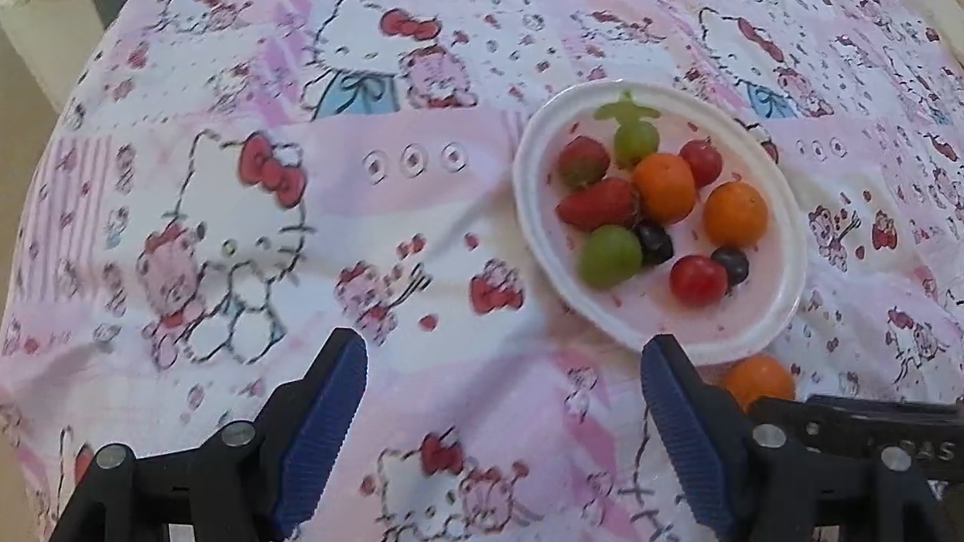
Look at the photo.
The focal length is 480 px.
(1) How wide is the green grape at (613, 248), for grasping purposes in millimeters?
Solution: Approximately 36 mm
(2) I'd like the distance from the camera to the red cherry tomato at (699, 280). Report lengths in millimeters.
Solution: Approximately 249 mm
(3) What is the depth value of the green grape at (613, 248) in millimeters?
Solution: Approximately 242 mm
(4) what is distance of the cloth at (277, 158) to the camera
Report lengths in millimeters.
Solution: Approximately 239 mm
